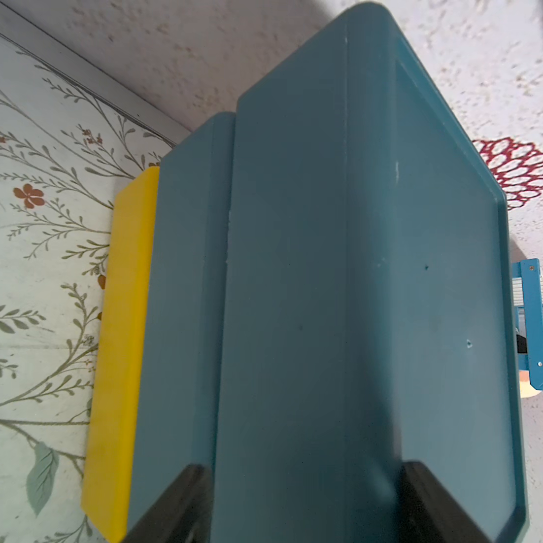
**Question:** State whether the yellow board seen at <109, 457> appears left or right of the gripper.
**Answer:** left

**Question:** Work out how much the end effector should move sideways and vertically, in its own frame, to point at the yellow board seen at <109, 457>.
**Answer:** left by 0.110 metres, then down by 0.069 metres

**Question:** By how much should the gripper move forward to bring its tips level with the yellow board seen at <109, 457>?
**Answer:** 0.061 metres

